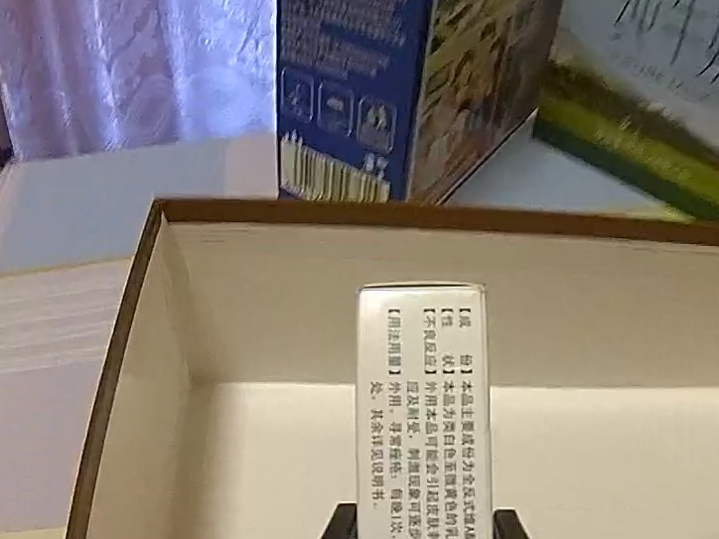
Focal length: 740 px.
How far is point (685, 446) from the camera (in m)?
0.372
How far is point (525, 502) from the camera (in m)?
0.341
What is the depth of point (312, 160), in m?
0.421
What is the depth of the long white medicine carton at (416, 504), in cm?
13.1
